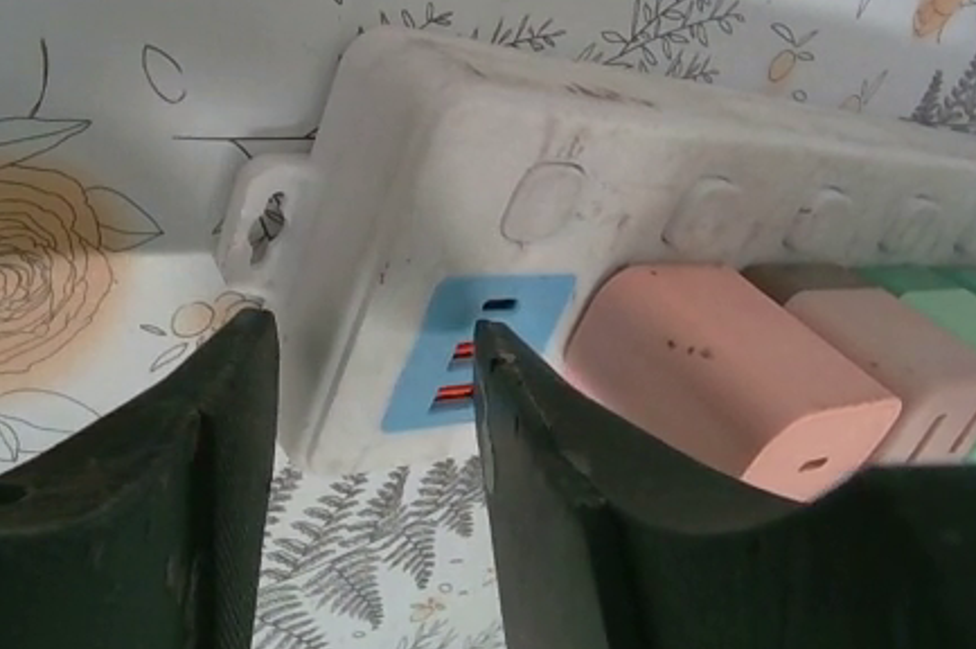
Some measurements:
is the white power strip left of the jaws -> No
How far should the end effector advance along its axis to be level with the white power strip in centimetres? -> 1.2
